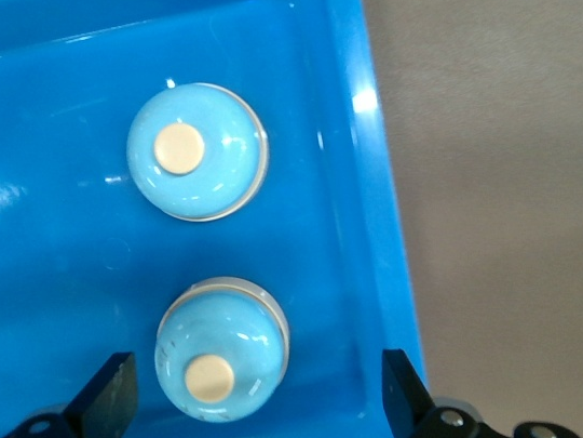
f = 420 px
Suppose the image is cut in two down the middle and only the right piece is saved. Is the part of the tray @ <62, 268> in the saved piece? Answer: no
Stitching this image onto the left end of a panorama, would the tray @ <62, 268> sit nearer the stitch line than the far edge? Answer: no
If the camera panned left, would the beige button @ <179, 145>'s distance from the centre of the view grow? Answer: no
